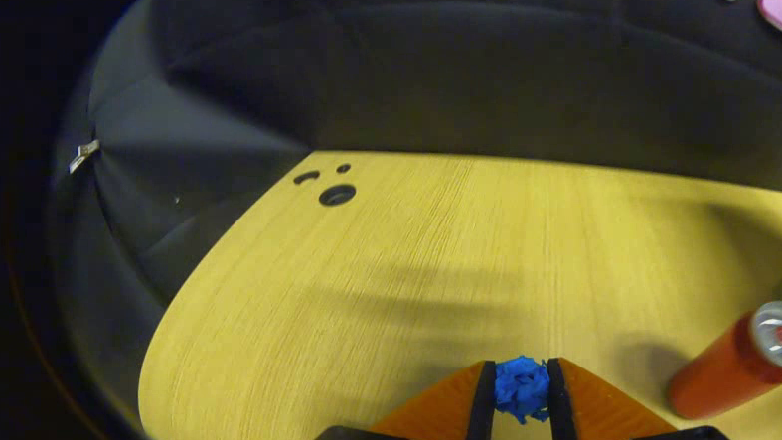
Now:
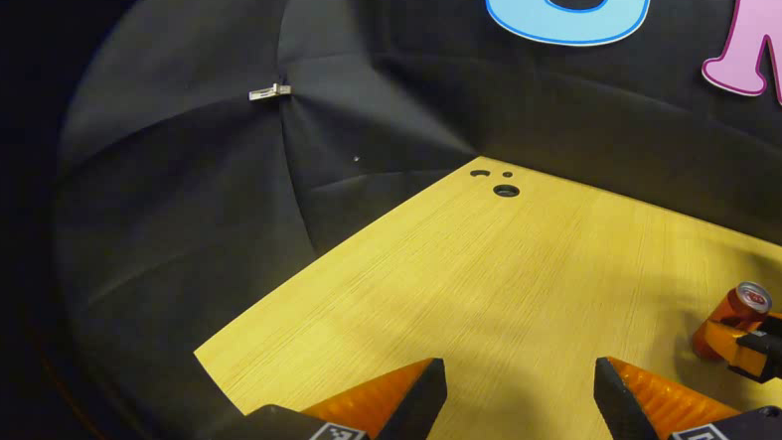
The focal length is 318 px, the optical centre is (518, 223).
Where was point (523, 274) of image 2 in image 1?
[364, 344]
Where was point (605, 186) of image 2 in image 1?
[478, 152]
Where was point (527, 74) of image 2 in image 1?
[323, 22]
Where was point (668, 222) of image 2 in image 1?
[582, 185]
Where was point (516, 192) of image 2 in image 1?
[351, 192]
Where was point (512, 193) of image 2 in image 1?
[346, 195]
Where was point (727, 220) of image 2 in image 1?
[666, 166]
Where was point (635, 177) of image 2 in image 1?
[517, 130]
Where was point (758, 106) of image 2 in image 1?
out of view
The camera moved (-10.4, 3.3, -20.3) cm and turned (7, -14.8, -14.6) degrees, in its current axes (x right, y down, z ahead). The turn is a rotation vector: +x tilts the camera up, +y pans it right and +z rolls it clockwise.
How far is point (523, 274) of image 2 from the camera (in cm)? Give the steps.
Same point in image 1: (364, 344)
Lens distortion: too large to triangulate
Depth by eye ≈ 44.6 cm
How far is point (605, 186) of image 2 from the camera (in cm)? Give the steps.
Same point in image 1: (478, 152)
Lens distortion: too large to triangulate
Depth by eye ≈ 67.0 cm
